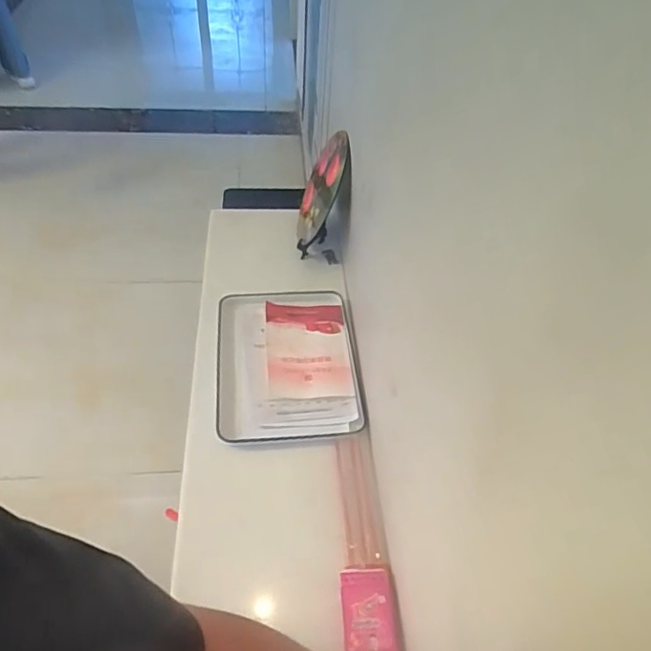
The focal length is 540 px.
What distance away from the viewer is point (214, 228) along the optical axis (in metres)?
1.500

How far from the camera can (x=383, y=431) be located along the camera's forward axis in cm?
100.4

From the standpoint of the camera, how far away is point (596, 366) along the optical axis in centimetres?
78.5

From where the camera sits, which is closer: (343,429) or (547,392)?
(547,392)

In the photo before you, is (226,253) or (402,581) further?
(226,253)

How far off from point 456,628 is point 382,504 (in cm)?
22.3

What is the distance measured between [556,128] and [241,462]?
2.627 feet

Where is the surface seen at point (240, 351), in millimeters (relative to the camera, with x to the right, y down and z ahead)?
(-182, 55, 1157)

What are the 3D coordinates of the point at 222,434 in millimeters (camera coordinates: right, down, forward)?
(-194, 205, 1019)

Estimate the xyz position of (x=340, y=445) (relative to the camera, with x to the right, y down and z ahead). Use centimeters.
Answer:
(2.9, 22.6, 101.8)

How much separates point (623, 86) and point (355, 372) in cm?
68.8

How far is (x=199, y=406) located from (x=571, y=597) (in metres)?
0.690

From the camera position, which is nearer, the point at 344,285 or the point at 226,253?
the point at 344,285

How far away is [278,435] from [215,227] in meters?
0.708

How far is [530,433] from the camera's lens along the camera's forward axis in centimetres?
81.5

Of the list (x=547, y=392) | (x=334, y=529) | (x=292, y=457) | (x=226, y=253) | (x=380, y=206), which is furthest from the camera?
(x=226, y=253)

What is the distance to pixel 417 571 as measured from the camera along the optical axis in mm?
836

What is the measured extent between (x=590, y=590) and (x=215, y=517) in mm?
582

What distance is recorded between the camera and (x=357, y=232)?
1.197m

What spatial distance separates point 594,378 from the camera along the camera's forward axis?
2.559 ft

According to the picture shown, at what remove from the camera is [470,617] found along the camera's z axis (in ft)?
2.504

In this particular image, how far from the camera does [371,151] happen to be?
1090 millimetres

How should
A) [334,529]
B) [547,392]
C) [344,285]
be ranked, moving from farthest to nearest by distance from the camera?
[344,285] > [334,529] > [547,392]
